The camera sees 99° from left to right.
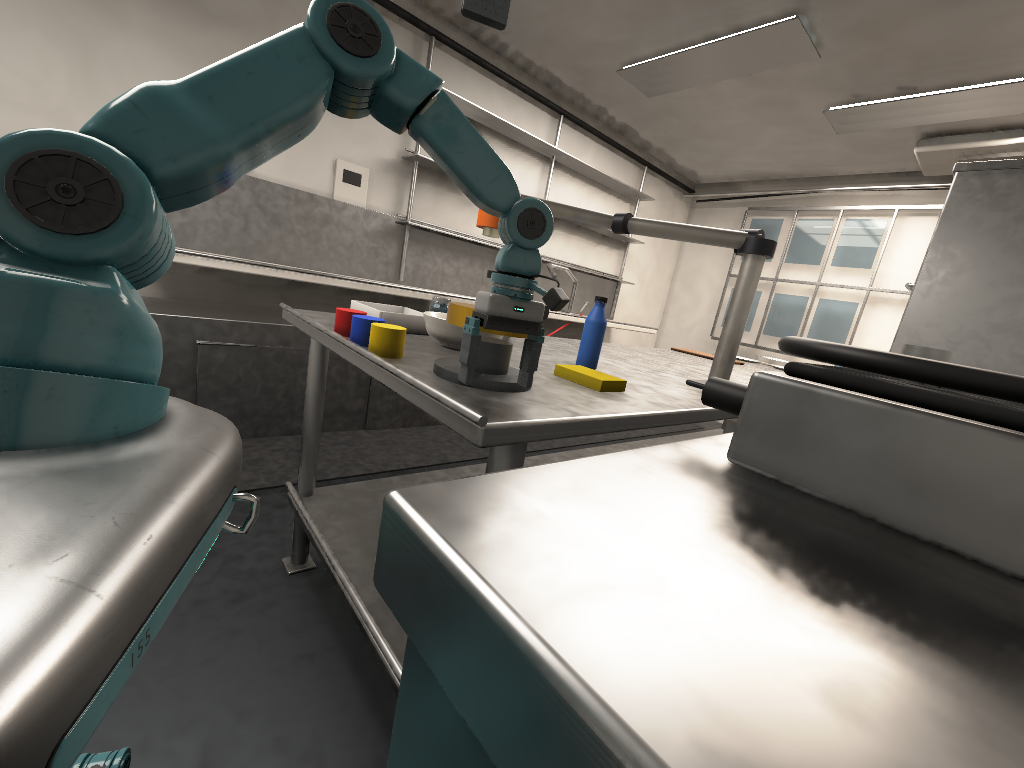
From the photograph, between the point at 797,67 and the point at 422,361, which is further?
the point at 797,67

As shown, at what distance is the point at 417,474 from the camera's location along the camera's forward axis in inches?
67.25

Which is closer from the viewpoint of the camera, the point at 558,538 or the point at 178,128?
the point at 558,538

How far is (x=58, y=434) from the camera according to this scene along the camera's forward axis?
0.316 meters

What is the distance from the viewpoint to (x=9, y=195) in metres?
0.323

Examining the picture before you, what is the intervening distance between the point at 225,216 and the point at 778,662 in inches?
119.65

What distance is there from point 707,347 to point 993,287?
3.234 m

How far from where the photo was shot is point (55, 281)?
326 mm

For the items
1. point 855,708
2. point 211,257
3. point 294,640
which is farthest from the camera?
point 211,257

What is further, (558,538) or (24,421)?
(24,421)

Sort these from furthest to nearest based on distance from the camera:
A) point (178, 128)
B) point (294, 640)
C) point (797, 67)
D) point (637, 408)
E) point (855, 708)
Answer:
point (797, 67) > point (294, 640) > point (637, 408) > point (178, 128) > point (855, 708)

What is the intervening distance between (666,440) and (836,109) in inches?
101.94

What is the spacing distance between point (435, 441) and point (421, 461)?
0.342 m

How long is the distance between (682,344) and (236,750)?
5.420 m

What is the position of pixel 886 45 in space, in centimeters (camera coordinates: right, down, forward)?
(204.9, -185.2, 238.6)

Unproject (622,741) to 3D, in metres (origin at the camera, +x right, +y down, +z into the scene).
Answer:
(0.036, 0.115, 0.140)

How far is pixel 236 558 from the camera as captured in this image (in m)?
1.457

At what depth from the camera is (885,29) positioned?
7.456 ft

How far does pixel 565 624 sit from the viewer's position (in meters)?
0.183

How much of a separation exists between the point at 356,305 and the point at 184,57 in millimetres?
2076

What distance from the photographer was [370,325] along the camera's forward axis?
0.907 m

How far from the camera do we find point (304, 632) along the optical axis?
1.225 meters

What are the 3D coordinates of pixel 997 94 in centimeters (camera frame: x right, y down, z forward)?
(282.1, -168.2, 253.4)
